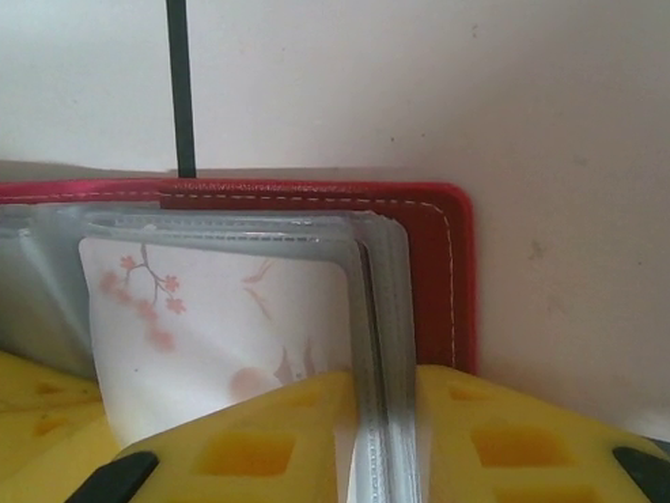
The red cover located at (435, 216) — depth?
8.8 centimeters
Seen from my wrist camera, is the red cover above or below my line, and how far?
up: 3.0 centimeters
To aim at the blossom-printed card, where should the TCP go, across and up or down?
left: 3.3 centimeters; up: 0.8 centimeters
